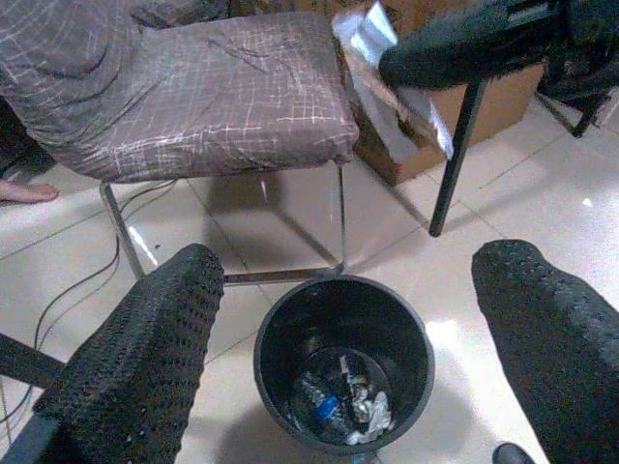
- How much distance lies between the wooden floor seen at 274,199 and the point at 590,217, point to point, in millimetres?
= Not in frame
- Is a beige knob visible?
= No
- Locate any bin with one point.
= 281,318
